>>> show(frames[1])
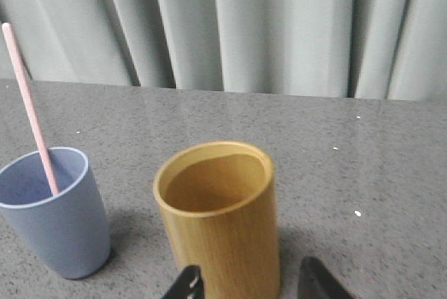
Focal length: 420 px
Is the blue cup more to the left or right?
Left
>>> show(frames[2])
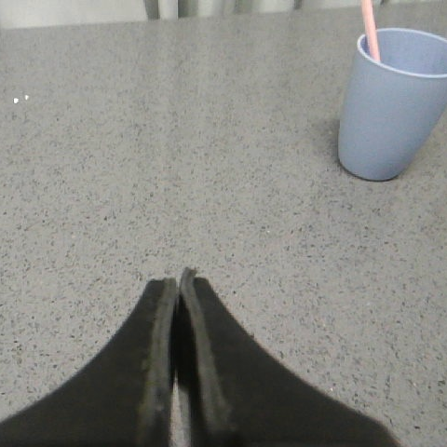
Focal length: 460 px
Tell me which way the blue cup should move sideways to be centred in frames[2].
Left
